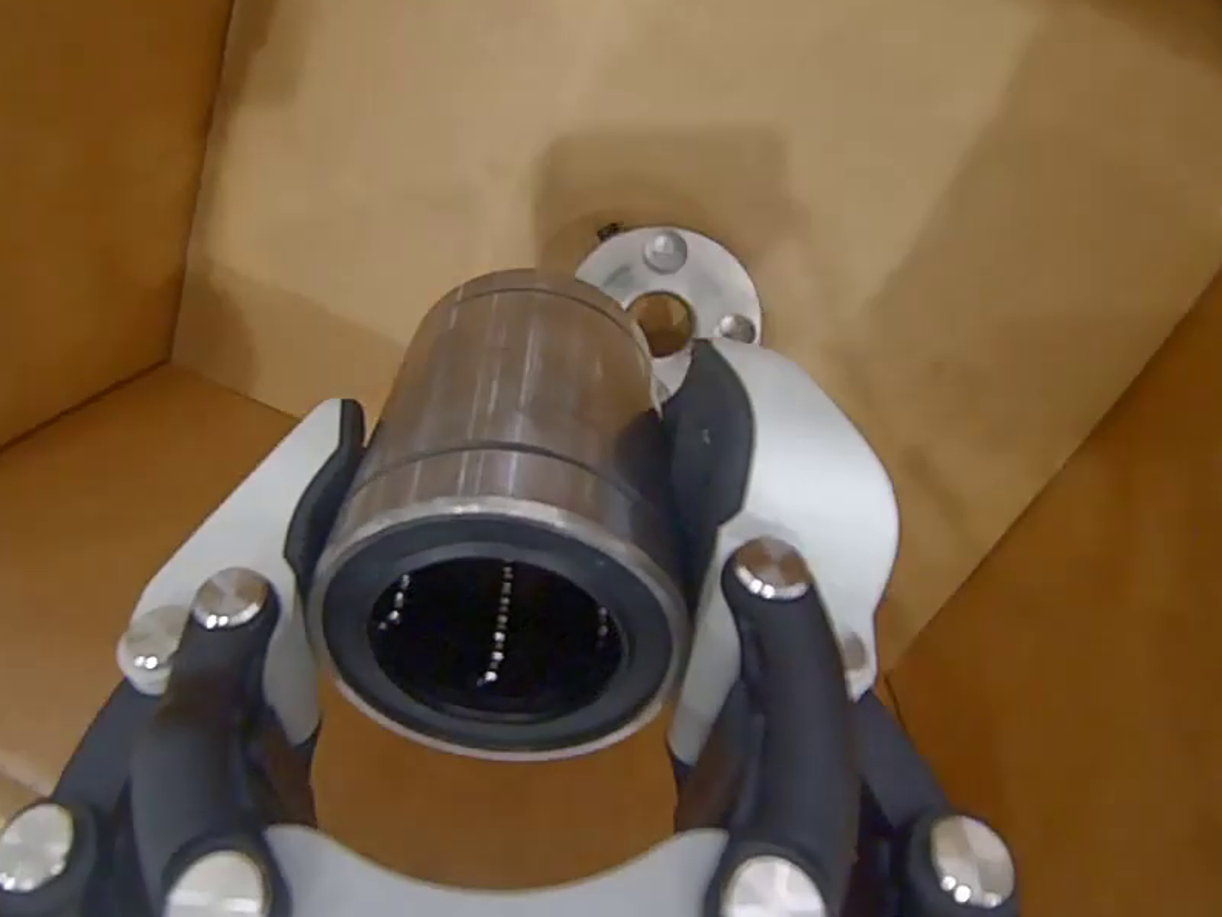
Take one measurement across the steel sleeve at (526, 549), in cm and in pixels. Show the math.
Physical size: about 7.8 cm
Edges: (446, 749), (622, 310)
Size in the image = sqrt((622 - 446)^2 + (749 - 310)^2) = 473 px
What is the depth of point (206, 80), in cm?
21.9
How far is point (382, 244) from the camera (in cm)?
23.7
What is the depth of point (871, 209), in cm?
20.1
